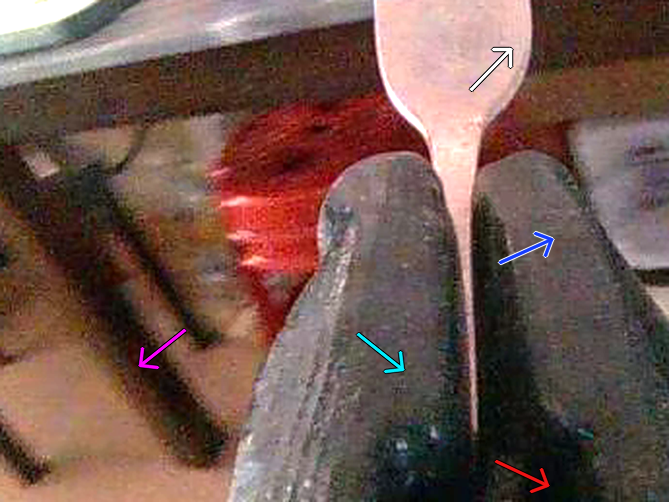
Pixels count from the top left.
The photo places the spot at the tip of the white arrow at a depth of one hundred seven millimetres.
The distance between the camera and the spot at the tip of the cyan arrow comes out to sixty-two millimetres.
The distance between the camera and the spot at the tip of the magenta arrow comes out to one thousand one hundred one millimetres.
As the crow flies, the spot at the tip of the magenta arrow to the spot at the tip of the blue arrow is one thousand seventy-three millimetres.
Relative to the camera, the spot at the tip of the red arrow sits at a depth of sixty-two millimetres.
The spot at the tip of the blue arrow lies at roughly seventy-five millimetres from the camera.
